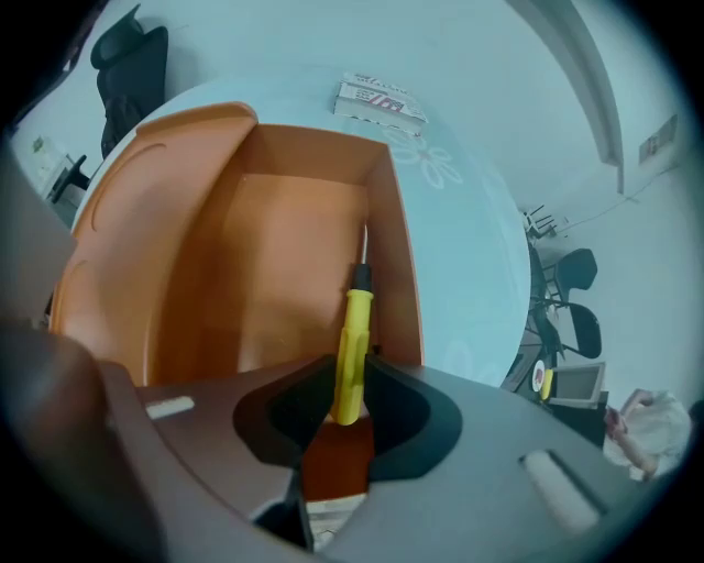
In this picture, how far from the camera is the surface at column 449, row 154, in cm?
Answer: Approximately 26.8 cm.
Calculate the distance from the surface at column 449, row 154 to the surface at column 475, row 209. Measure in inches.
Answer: Approximately 5.9 in.
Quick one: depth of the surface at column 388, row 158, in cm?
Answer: Approximately 12.2 cm.
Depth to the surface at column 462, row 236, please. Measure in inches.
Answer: Approximately 7.6 in.
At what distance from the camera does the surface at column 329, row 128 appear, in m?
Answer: Approximately 0.205 m.
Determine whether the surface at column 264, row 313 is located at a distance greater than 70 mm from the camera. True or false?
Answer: True.
